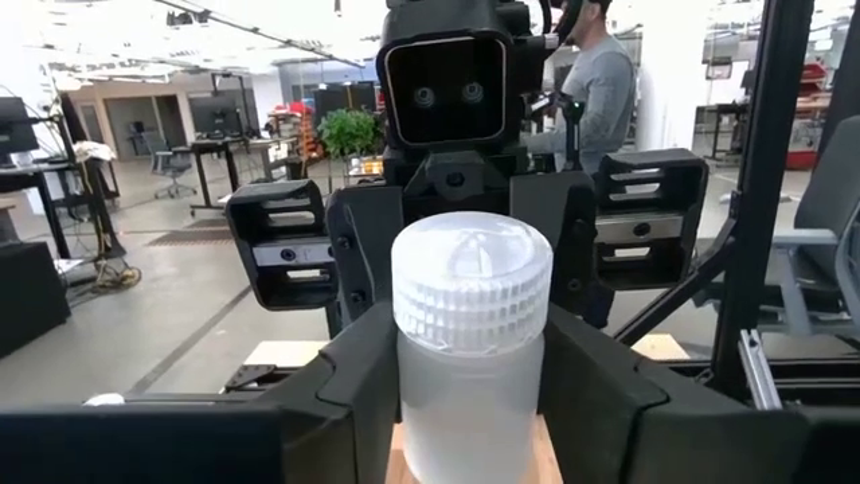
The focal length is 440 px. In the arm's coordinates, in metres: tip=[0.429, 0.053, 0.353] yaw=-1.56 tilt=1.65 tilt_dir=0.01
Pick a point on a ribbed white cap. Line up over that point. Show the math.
Ribbed white cap: at (469, 274)
Going straight down, the gripper lands at: (473, 321)
Gap right in the picture ≈ -0.001 m
Gap up in the picture ≈ -0.025 m, after correcting for the viewing angle (in raw pixels, the point is above the landing spot)
Picture right, in the arm's axes = (cos(yaw), sin(yaw)) = (cos(-1.56), sin(-1.56)) = (0.011, -1.000)
Picture up, in the arm's axes = (-sin(yaw), cos(yaw)) = (1.000, 0.011)
Move = gap right × picture right + gap up × picture up = -0.001 × (0.011, -1.000) + (-0.025) × (1.000, 0.011) = (-0.025, 0.001) m
Target = tip + move = (0.429, 0.053) + (-0.025, 0.001) = (0.404, 0.054) m
Distance to move = √((-0.025)² + 0.001²) = 0.025 m
Lined up before the move (within 0.02 m)? 0.025 ≥ 0.02, so no
